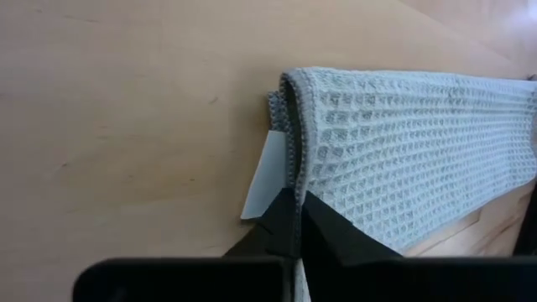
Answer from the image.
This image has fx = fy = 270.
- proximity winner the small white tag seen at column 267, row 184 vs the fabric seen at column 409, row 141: the small white tag
